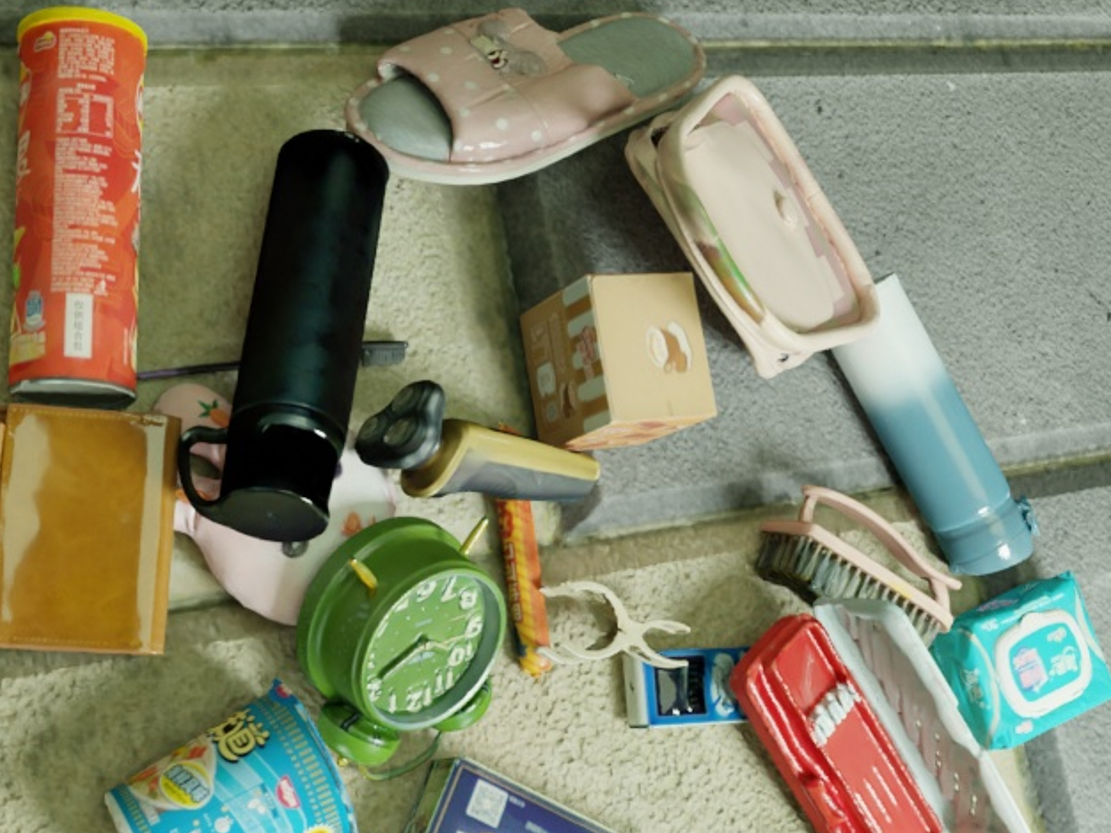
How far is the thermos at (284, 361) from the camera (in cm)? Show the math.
Edge pixels: (336, 130), (242, 533)
True span across the line of sight ≈ 23.3 cm
Span in the image = √((336 - 242)² + (533 - 130)²) = 414 px
Focal length ≈ 1630 px
Depth = focal length × true span / span in the image = 1630 × 23.3 / 414 = 91.7 cm
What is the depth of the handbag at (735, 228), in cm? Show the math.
Edge pixels: (682, 106), (833, 349)
True span across the line of sight ≈ 17.7 cm
Span in the image = √((833 - 682)² + (349 - 106)²) = 286 px
Depth = focal length × true span / span in the image = 1630 × 17.7 / 286 = 100.9 cm
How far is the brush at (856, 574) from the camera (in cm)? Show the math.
Edge pixels: (763, 524), (952, 624)
True span across the line of sight ≈ 14.3 cm
Span in the image = √((952 - 763)² + (624 - 524)²) = 214 px
Depth = focal length × true span / span in the image = 1630 × 14.3 / 214 = 108.9 cm
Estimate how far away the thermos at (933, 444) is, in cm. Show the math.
Edge pixels: (876, 284), (1027, 558)
True span across the line of sight ≈ 21.8 cm
Span in the image = √((1027 - 876)² + (558 - 284)²) = 313 px
Depth = focal length × true span / span in the image = 1630 × 21.8 / 313 = 113.5 cm
